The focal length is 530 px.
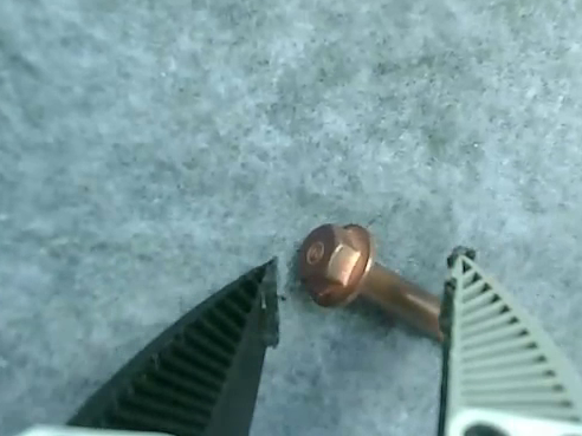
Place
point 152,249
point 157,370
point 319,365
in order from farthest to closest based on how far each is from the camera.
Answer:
point 319,365 → point 152,249 → point 157,370

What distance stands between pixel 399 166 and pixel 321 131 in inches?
0.89

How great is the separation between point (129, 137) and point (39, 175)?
0.73 inches

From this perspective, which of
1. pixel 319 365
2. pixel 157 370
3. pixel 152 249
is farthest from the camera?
pixel 319 365

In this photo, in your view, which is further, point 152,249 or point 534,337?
point 152,249

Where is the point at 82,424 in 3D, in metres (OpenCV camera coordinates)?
(-0.031, 0.031, 0.081)

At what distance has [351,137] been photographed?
0.125 meters

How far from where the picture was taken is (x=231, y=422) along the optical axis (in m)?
0.096

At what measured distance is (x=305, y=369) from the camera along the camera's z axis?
13.6 centimetres

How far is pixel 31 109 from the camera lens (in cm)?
10.3

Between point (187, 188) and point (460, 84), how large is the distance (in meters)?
0.071

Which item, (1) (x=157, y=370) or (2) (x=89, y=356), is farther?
(2) (x=89, y=356)

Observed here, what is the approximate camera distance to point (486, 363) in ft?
0.307

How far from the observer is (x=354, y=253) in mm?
120

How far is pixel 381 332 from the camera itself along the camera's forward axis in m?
0.141

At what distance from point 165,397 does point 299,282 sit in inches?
1.88

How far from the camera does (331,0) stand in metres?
0.115

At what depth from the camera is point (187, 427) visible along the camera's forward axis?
8.4 cm

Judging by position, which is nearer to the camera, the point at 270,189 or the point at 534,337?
the point at 534,337

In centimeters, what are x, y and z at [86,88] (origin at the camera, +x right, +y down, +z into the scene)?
(-4.0, -2.6, 10.5)

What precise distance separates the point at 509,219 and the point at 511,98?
0.106ft

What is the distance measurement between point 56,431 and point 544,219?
0.129 meters

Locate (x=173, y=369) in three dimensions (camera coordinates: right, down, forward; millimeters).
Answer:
(-21, 27, 96)
